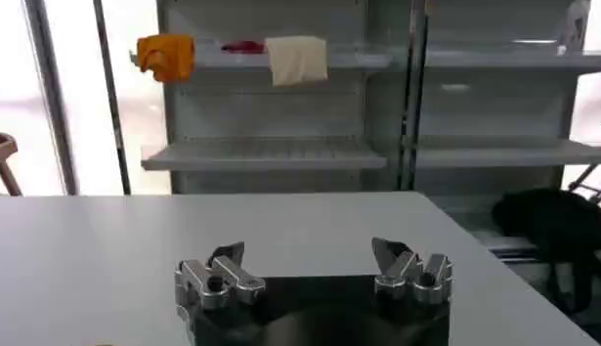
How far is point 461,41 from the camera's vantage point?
145.7 centimetres

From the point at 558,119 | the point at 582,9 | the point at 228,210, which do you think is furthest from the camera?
the point at 558,119

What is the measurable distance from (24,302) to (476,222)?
1591 millimetres

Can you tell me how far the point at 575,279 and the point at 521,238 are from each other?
206mm

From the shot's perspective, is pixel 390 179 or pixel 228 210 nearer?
pixel 228 210

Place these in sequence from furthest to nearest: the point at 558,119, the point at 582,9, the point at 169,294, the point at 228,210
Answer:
the point at 558,119 → the point at 582,9 → the point at 228,210 → the point at 169,294

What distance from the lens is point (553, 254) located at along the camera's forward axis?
3.800 feet

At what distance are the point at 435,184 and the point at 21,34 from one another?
221.9 centimetres

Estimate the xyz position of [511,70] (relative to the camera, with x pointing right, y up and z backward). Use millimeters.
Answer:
(987, 477, -1503)

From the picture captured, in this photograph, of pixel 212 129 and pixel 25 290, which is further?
pixel 212 129

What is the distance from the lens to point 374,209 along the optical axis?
0.584 metres

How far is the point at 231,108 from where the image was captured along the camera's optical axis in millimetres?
1498

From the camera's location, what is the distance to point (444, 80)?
4.937 ft

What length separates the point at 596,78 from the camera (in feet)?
5.072

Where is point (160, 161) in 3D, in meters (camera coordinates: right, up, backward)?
(-0.515, 0.041, -1.193)

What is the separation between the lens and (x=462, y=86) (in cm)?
151.3

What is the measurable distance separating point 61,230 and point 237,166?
719 mm

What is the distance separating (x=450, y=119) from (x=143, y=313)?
1.565 meters

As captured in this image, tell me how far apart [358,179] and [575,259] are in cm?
87.4

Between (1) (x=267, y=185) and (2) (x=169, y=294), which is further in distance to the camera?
(1) (x=267, y=185)

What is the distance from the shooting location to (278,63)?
3.622ft

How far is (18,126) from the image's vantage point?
1767mm

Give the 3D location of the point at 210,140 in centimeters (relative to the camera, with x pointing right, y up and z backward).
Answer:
(-40.9, 14.8, -148.0)
